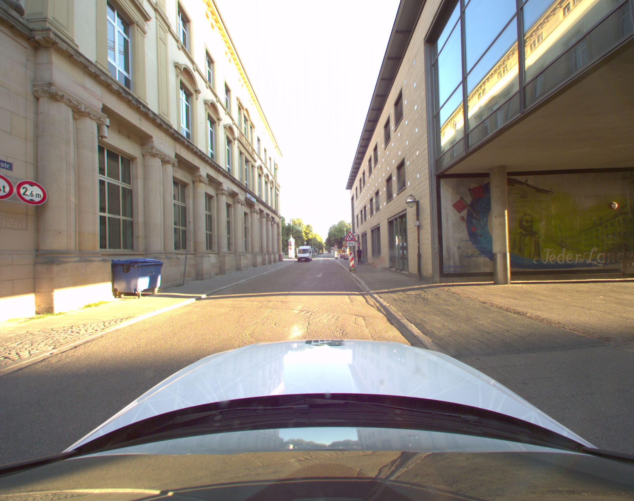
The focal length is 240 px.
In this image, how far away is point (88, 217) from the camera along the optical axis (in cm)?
716

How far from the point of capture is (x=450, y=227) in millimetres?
9262

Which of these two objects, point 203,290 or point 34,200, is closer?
point 34,200

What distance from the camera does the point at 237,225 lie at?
64.5 ft

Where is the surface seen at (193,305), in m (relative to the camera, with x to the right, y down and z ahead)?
(-4.14, 1.78, 7.65)

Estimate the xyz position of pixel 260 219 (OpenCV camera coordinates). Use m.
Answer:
(-7.10, -3.49, 27.86)

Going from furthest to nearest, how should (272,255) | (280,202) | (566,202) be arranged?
(280,202) → (272,255) → (566,202)

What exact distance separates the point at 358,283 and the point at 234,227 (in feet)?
41.2

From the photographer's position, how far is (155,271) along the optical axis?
8.91 metres

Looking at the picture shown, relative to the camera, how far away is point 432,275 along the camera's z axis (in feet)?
30.6

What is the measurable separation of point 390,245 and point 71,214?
14.8m

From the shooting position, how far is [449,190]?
929cm

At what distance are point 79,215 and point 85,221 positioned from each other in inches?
8.2

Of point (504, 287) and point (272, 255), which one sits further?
point (272, 255)

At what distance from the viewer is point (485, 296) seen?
6.62 m

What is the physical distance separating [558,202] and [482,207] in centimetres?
293

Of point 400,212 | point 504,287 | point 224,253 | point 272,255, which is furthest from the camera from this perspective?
point 272,255

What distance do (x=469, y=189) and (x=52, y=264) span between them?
13.4 meters

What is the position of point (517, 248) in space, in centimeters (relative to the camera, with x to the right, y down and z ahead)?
(762, -3, 920)

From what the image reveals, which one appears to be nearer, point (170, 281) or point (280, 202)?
point (170, 281)

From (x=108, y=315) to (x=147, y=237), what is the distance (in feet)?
15.4

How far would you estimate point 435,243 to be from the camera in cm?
924

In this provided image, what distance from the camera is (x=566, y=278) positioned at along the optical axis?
29.9 feet
